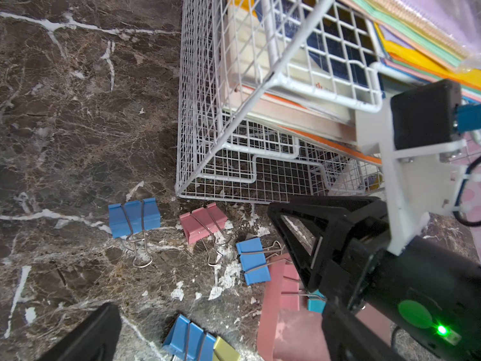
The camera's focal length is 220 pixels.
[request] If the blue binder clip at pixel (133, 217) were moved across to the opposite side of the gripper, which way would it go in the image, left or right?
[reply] right
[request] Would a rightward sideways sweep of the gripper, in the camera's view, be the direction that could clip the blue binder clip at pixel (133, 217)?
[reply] no
